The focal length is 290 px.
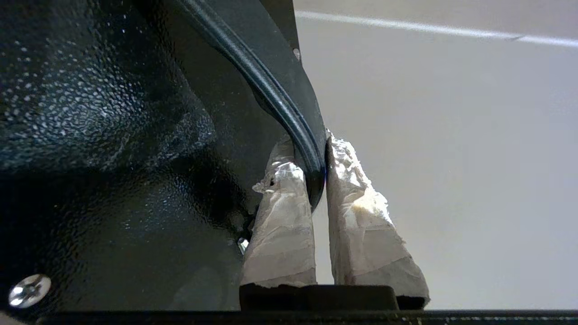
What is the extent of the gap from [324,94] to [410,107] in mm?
122

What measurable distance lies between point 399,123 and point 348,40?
0.142 metres

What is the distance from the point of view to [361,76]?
1.350ft

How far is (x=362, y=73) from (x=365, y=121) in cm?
6.9

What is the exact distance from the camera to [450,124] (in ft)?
1.308

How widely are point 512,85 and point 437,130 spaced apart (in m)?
0.118

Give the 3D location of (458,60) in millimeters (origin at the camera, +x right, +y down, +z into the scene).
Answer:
(223, -138, 386)

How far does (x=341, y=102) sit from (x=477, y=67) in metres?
0.185

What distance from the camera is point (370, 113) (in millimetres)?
406

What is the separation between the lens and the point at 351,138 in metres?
0.417

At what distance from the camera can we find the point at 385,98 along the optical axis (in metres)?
0.399

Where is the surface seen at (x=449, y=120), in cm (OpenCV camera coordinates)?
(21.7, -5.9, 39.7)

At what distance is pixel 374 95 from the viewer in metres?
0.404

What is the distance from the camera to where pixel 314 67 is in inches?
17.48

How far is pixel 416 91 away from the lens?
391mm

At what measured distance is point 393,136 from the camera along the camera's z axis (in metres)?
0.401

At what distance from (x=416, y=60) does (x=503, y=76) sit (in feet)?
0.402

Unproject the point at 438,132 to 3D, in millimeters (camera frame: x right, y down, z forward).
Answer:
(203, -44, 400)
